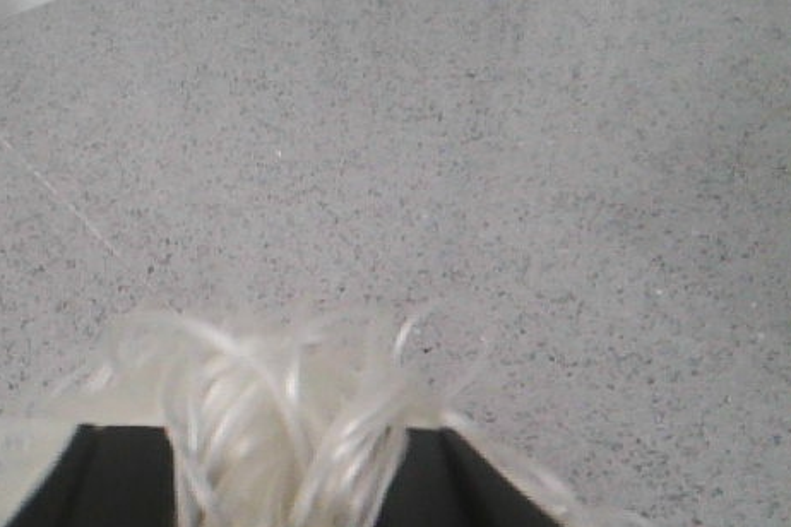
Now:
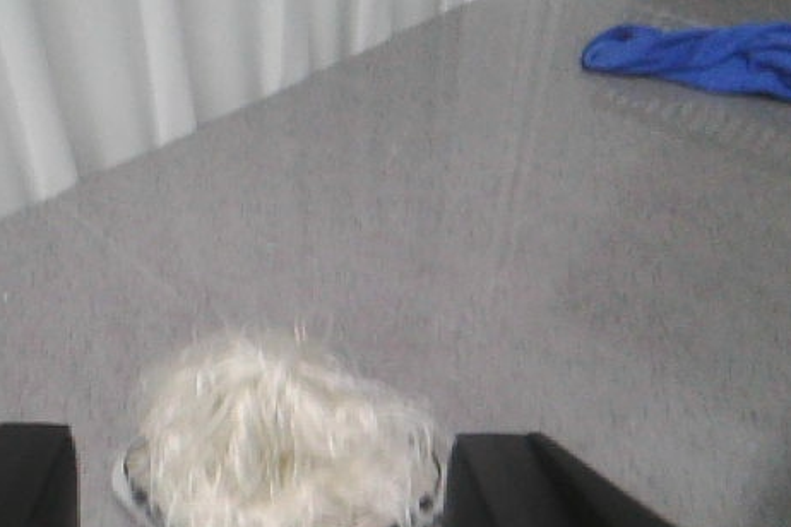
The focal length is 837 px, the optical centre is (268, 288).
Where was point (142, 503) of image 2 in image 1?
out of view
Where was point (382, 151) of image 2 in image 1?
out of view
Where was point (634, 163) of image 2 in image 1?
out of view
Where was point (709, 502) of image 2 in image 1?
out of view
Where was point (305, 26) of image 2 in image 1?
out of view
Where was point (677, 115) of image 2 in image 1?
out of view
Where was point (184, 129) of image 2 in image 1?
out of view
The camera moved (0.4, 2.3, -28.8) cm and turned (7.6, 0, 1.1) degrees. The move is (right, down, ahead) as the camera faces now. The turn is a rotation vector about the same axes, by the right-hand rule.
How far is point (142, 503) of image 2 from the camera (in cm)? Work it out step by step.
Same point in image 1: out of view, so can't triangulate
Estimated depth ≈ 47.6 cm
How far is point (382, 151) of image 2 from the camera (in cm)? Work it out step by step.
Same point in image 1: out of view, so can't triangulate
Estimated depth ≈ 77.7 cm
